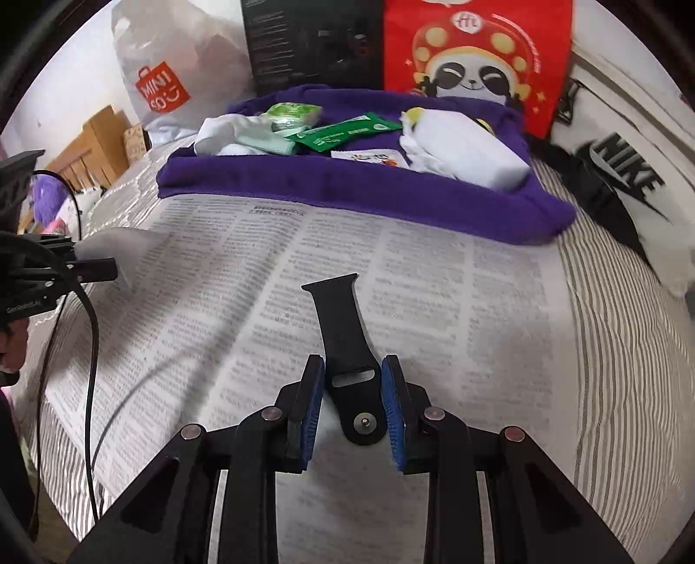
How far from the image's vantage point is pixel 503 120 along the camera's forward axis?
23.2 cm

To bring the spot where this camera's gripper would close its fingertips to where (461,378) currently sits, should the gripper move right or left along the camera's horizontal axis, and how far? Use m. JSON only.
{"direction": "right", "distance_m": 0.053}

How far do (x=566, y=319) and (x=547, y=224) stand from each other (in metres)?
0.065

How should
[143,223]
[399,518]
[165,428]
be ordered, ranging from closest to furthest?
[399,518], [165,428], [143,223]

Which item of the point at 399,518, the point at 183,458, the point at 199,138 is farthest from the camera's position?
the point at 199,138

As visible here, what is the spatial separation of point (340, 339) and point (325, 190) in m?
0.111

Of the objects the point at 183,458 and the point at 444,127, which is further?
the point at 444,127

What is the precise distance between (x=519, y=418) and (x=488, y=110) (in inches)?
12.63

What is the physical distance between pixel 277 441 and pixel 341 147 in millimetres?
253

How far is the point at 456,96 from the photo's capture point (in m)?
0.247

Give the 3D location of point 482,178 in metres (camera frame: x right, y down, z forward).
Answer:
(0.086, -0.077, 0.151)

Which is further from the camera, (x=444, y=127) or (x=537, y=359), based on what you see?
(x=444, y=127)

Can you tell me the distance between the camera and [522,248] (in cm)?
16.4

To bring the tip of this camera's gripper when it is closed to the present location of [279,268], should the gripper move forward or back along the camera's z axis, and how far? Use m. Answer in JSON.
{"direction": "forward", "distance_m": 0.035}

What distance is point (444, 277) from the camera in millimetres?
154

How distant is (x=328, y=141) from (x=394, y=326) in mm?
196

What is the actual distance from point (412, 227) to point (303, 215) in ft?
0.261

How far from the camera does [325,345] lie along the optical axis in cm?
13.4

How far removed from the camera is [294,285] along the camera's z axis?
157 millimetres

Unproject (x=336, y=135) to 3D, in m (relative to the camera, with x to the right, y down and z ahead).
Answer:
(-0.017, -0.164, 0.239)

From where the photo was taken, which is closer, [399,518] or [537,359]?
[399,518]

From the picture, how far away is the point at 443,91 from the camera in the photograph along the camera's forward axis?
0.818ft

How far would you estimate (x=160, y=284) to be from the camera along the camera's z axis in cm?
16.3

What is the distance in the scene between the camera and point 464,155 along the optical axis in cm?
16.0

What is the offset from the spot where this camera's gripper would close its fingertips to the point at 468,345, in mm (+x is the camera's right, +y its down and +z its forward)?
(59, -10, 1)

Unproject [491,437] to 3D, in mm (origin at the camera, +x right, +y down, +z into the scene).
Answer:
(42, 43, 64)

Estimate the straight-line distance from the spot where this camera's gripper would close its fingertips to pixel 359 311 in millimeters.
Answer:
32
